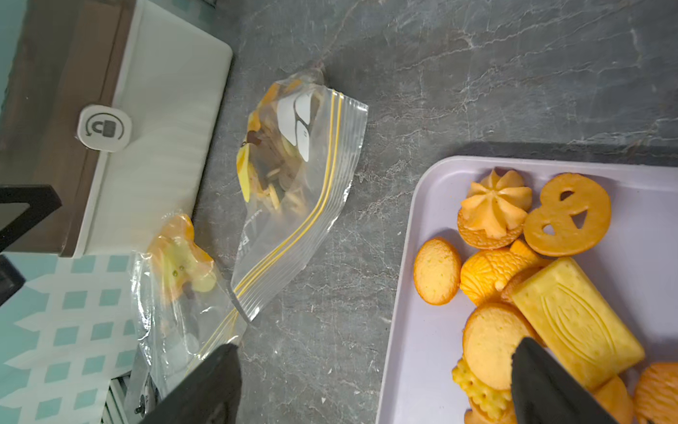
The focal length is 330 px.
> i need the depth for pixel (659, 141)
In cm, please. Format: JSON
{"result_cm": 15.5}
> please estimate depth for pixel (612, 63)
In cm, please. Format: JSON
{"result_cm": 17.1}
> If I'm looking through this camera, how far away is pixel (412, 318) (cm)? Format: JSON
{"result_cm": 24.8}
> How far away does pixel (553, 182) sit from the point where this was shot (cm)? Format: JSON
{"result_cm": 18.0}
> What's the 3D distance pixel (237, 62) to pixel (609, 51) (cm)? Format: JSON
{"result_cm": 47.7}
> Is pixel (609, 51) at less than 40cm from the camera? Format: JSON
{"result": true}
